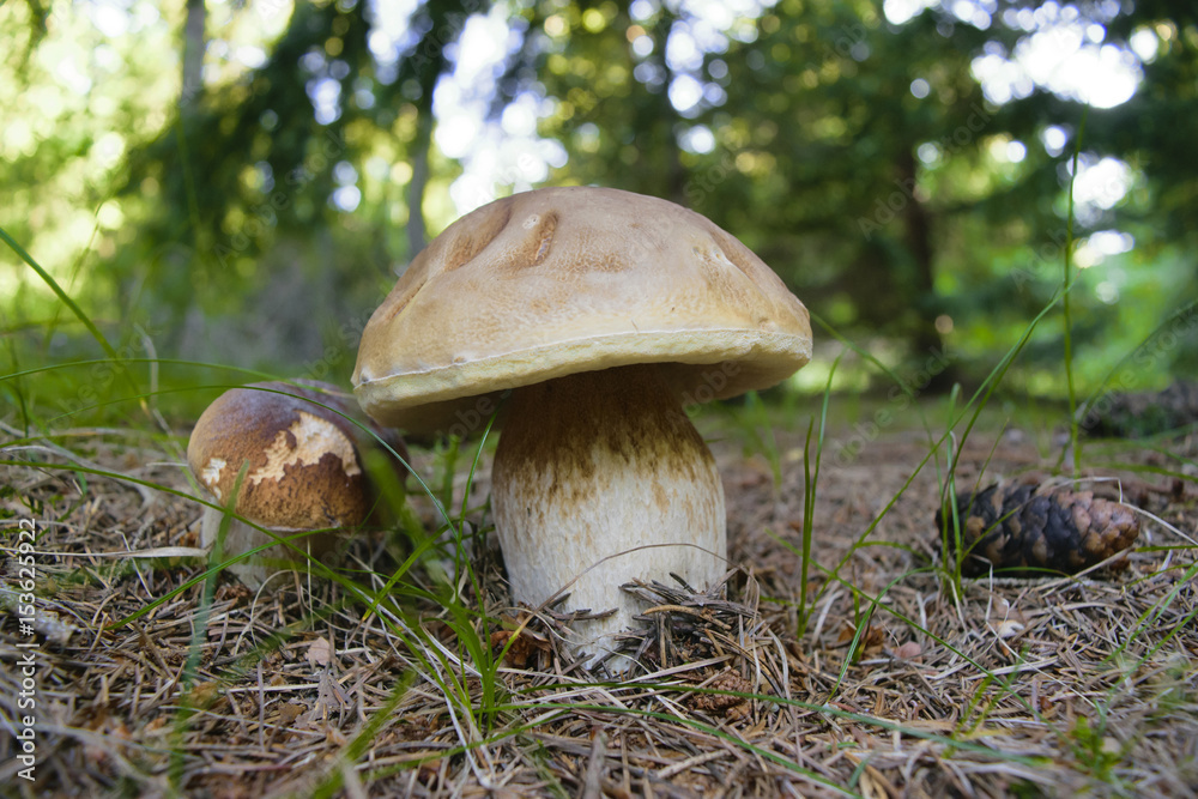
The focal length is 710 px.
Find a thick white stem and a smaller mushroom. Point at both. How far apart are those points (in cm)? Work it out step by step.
Thick white stem: pixel (604, 496), depth ~ 24.1 cm
Smaller mushroom: pixel (283, 470), depth ~ 24.1 cm
Difference in the image plane ~ 10.9 cm
Depth difference = 24.1 - 24.1 = 0.0 cm
Straight-line distance = sqrt(difference in the image plane**2 + depth difference**2) = sqrt(10.9**2 + 0.0**2) = 10.9 cm
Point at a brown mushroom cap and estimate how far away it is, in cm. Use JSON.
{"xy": [576, 306], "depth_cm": 19.5}
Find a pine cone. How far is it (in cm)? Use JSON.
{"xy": [1039, 530], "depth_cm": 25.5}
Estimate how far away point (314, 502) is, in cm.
24.2
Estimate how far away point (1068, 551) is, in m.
0.250
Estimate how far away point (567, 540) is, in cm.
24.2
